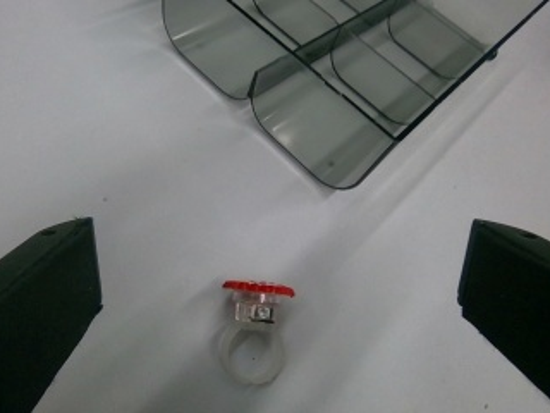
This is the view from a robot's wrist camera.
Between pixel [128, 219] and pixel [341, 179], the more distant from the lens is pixel [341, 179].
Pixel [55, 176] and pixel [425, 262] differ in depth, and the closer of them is pixel [55, 176].
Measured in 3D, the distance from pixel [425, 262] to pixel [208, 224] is 10 centimetres.
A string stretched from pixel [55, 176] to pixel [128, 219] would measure 3 centimetres.
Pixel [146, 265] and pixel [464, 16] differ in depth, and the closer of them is pixel [146, 265].
